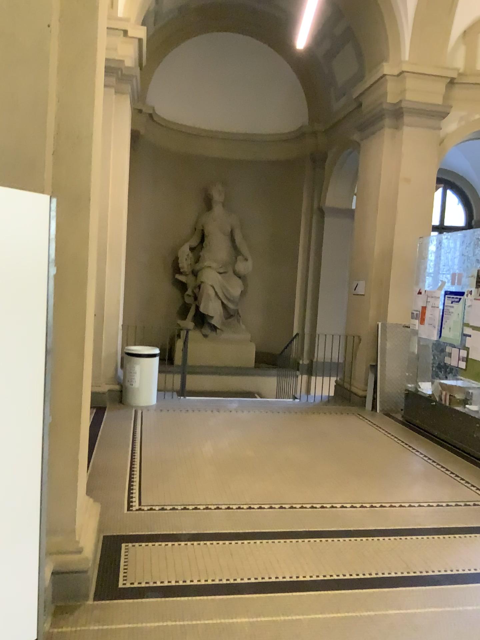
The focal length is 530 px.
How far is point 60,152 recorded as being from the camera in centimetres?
256

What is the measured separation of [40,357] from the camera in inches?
80.7

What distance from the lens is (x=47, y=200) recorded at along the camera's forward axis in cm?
206

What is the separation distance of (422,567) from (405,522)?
594 mm

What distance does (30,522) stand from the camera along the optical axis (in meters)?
2.11

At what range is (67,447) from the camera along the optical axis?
2777 millimetres

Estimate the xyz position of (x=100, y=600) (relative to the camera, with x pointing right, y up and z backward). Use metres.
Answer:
(-0.70, -1.45, -2.70)

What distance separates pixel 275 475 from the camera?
459 cm

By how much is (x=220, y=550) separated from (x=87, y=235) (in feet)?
6.71

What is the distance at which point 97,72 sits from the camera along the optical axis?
267 centimetres

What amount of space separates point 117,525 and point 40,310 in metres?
2.03

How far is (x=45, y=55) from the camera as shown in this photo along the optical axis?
2.40 meters

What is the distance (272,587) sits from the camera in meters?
2.91

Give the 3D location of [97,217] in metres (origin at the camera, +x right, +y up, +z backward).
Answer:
(-0.79, 0.54, -2.99)

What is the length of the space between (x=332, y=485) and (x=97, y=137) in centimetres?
323

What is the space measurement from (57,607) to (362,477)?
2.83m

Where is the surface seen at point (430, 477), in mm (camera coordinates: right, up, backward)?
(1697, -1462, -4742)

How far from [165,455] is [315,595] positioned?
7.75ft
